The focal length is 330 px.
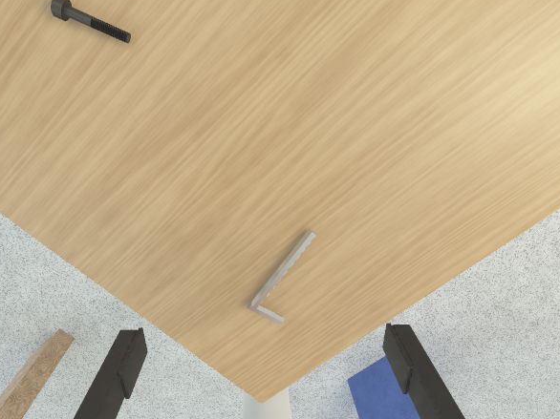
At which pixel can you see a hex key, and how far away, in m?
(277,278), 0.174 m

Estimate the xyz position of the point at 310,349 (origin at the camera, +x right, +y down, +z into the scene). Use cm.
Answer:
(1.8, 8.5, 20.0)

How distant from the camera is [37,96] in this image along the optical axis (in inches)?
5.34

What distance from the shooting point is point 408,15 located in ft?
0.450

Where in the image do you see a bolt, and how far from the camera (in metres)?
(68, 11), 0.121 metres

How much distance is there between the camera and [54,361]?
1.155 meters

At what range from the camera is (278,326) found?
0.192m

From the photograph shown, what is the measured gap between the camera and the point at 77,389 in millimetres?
1386

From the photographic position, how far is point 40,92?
0.135 m

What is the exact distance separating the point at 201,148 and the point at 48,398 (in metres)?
1.808

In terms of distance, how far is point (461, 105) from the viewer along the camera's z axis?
15.2 cm

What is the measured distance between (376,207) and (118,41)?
0.441 ft

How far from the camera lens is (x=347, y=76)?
0.144 m

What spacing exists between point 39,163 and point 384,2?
0.161 meters

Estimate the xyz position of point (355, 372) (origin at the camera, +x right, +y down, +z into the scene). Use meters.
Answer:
(0.329, 0.712, 1.461)

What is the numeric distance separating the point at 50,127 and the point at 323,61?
12.0 cm
